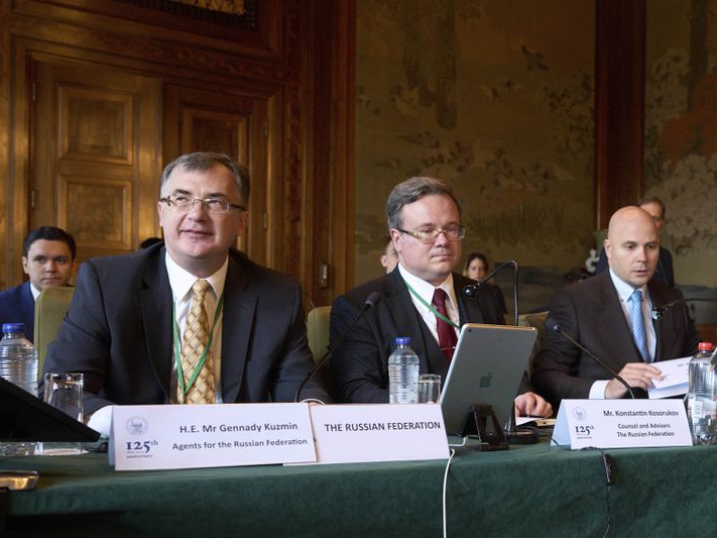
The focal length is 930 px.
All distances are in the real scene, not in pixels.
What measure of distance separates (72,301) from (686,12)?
739cm

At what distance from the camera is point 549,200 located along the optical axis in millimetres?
8720

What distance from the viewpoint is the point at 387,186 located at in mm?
7699

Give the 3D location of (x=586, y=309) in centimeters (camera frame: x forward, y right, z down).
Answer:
(348, 85, 15)

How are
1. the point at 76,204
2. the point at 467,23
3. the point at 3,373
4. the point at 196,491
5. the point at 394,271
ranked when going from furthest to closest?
the point at 467,23 → the point at 76,204 → the point at 394,271 → the point at 3,373 → the point at 196,491

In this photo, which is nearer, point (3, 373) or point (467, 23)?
point (3, 373)

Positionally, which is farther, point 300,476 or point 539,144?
point 539,144

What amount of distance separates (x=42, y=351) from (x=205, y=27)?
14.4 ft

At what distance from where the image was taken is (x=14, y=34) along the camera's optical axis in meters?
5.99

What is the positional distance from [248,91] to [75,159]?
1.45m

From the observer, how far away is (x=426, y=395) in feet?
7.66

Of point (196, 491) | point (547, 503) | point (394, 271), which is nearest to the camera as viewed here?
point (196, 491)

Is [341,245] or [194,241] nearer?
[194,241]

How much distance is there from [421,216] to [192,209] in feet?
2.81

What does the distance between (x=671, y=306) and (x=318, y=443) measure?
198 centimetres

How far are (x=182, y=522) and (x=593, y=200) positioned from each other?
26.3ft

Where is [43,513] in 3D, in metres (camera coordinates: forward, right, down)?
(1.38, -0.47, 0.36)

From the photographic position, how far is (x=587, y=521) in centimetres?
195

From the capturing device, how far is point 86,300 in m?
2.52

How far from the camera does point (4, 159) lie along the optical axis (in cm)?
600

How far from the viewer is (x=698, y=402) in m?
2.40

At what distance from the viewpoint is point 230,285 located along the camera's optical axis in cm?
272

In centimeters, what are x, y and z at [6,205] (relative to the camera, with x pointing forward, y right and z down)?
(598, -227, -41)
